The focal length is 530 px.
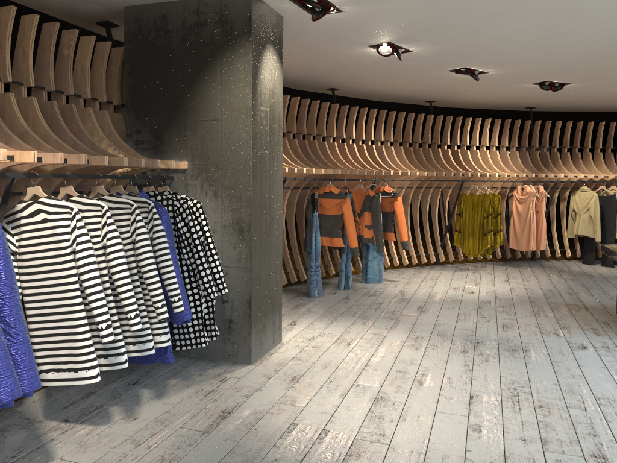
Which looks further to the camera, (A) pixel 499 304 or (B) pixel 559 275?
(B) pixel 559 275

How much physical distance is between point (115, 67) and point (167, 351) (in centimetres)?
241

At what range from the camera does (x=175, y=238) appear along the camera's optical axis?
3792 millimetres

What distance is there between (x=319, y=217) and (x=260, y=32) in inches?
125

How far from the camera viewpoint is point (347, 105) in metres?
7.72

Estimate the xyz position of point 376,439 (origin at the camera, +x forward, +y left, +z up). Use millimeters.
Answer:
(2934, -376, -1191)

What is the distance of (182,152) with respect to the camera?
164 inches

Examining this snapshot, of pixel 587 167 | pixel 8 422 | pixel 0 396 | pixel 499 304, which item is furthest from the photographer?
pixel 587 167

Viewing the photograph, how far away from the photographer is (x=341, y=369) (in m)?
4.01

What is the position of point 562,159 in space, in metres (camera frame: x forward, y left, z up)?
(9.78, -4.65, 1.15)

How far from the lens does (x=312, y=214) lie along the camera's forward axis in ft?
21.2

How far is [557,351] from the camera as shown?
449 centimetres

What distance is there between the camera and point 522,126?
46.7ft

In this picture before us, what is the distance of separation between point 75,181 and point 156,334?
1251 mm

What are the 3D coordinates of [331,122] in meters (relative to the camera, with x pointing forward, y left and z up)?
(7.70, -0.33, 1.43)

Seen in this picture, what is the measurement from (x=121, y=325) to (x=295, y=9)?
2747 millimetres

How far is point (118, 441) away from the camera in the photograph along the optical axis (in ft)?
9.46

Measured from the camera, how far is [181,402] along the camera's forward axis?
11.1ft

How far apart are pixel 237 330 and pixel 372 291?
307 centimetres

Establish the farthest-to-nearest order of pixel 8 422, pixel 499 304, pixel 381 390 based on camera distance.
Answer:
1. pixel 499 304
2. pixel 381 390
3. pixel 8 422

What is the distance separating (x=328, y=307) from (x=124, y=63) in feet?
10.6

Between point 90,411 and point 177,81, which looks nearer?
point 90,411

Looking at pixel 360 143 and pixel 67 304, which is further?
pixel 360 143
